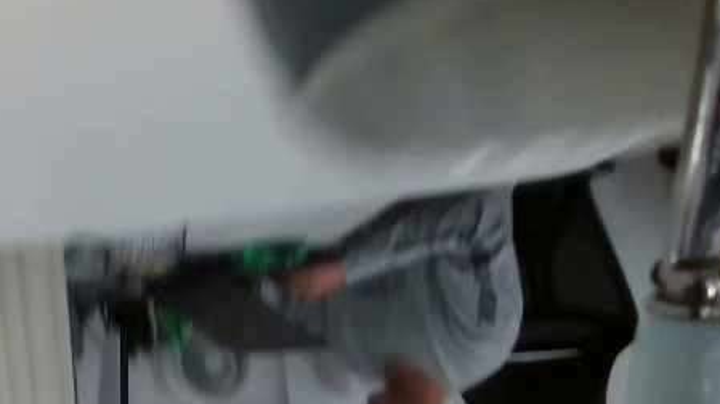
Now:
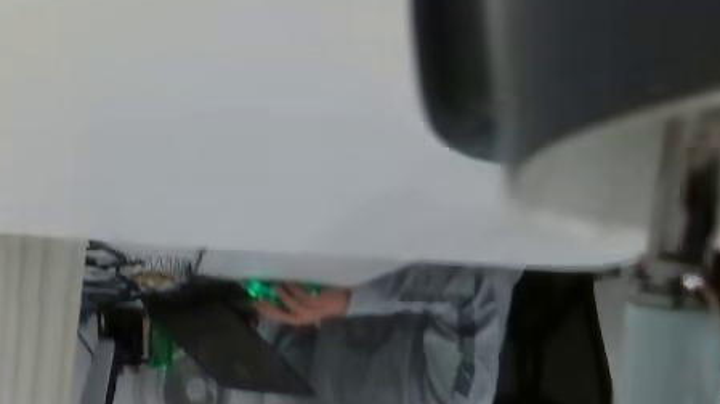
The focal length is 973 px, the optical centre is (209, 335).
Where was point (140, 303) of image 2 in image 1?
[138, 287]
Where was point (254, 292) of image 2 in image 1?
[247, 259]
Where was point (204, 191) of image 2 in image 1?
[149, 175]
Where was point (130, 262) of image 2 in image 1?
[117, 250]
